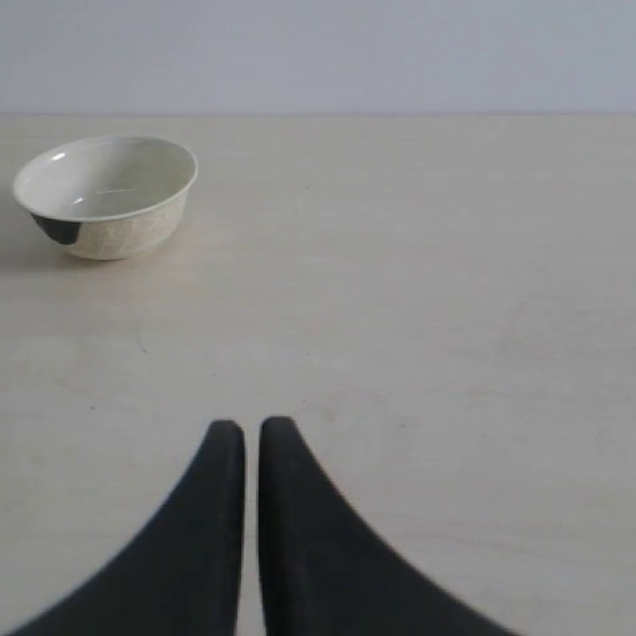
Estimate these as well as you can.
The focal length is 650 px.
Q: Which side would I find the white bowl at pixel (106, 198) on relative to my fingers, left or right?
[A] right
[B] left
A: [B]
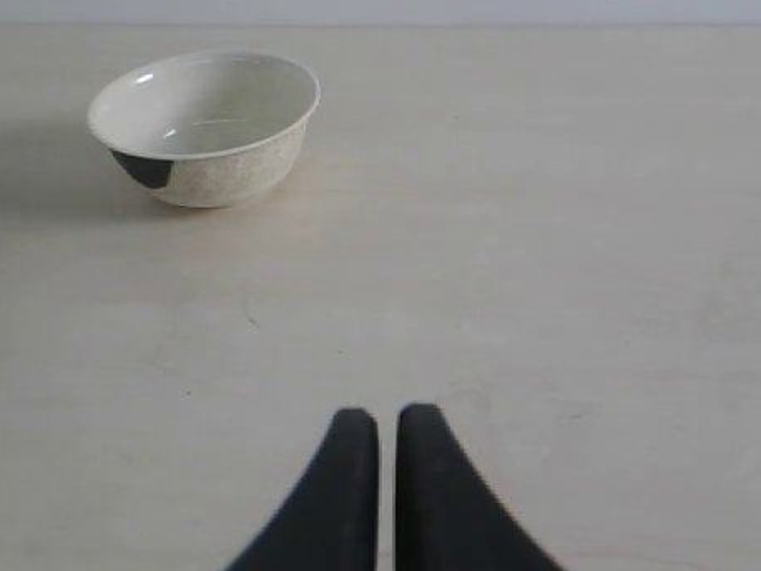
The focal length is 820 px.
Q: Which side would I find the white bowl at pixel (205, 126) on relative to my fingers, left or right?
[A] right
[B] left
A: [B]
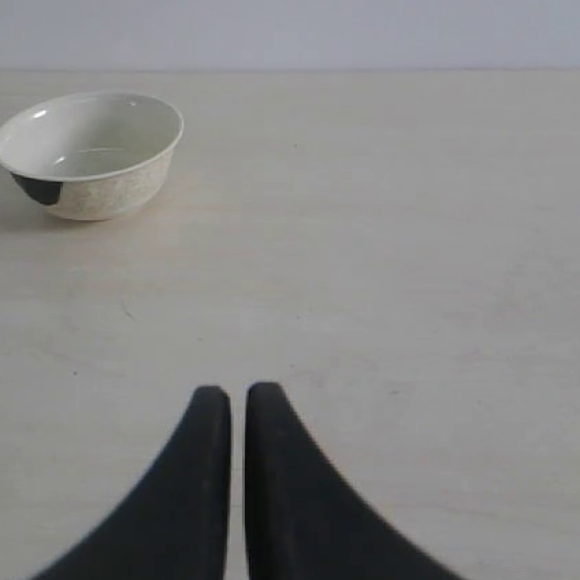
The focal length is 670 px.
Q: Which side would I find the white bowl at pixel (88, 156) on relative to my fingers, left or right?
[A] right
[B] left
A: [B]
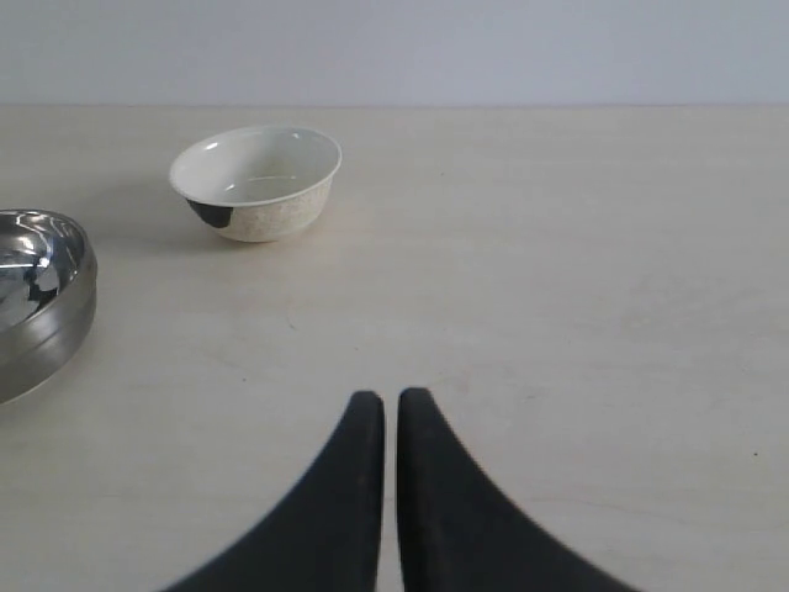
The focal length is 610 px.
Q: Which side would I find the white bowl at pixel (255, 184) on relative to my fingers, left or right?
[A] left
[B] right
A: [A]
